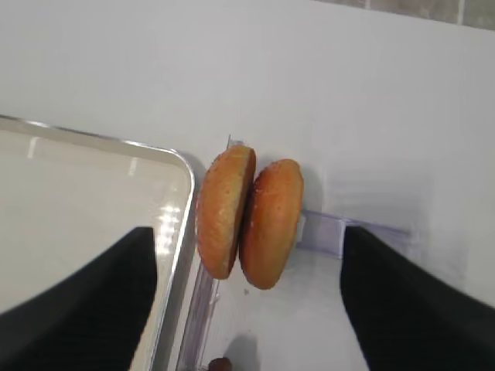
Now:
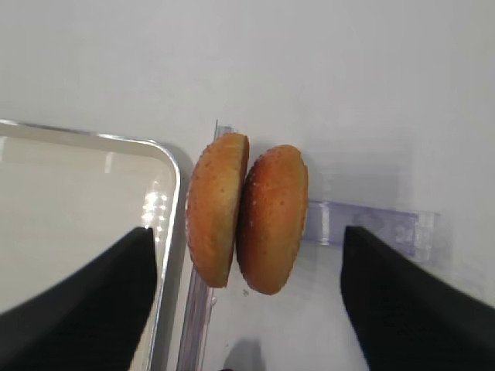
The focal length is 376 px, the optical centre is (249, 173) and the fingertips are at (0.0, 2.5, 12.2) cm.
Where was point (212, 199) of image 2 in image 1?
[218, 199]
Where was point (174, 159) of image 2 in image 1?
[190, 167]
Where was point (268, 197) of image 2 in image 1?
[267, 202]
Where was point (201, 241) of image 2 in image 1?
[207, 234]
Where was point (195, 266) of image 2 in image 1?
[201, 259]
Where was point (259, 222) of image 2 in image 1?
[258, 223]
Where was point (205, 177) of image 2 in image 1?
[213, 180]
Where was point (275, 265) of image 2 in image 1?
[270, 261]
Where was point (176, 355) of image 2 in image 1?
[179, 343]
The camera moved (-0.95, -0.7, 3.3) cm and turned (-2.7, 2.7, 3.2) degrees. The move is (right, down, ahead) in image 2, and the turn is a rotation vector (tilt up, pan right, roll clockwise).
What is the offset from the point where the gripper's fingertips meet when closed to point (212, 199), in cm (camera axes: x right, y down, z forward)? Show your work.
In image 1: (218, 199)
Lens distortion: small
With the camera's turn undone = (218, 199) rotated by (2.7, -2.7, -3.2) degrees = (201, 184)
Disparity in y = 184 - 199 = -15 px
Pixels from centre = 184 - 173 = 11 px
Depth = (focal length * move down - pixels from centre * move ahead) / disparity = (376 * (-0.7) - 11 * 3.3) / (-15) = (-263.2 - 36.3) / (-15) = -299.5 / (-15) = 20.0 cm
Right of the camera = (x - centre x) * depth / focal length = (212 - 249) * 20.0 / 376 = -2.0 cm
Down from the camera = (y - centre y) * depth / focal length = (199 - 173) * 20.0 / 376 = 1.4 cm
From the fingertips = (right, down, depth) - fingertips = (-2.0, 1.4, 20.0) - (0.0, 2.5, 12.2) = (-2.0, -1.1, 7.8) cm
Is that point where the fingertips would close? no
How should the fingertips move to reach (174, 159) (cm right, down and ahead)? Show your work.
In image 1: (190, 167)
Lens distortion: small
With the camera's turn undone = (190, 167) rotated by (2.7, -2.7, -3.2) degrees = (171, 153)
Disparity in y = 153 - 159 = -6 px, too small to triangulate
Depth by eye: about 27.9 cm
Right of the camera = (x - centre x) * depth / focal length = (174 - 249) * 27.9 / 376 = -5.6 cm
Down from the camera = (y - centre y) * depth / focal length = (159 - 173) * 27.9 / 376 = -1.0 cm
From the fingertips = (right, down, depth) - fingertips = (-5.6, -1.0, 27.9) - (0.0, 2.5, 12.2) = (-5.6, -3.5, 15.7) cm
Is that point where the fingertips would close? no
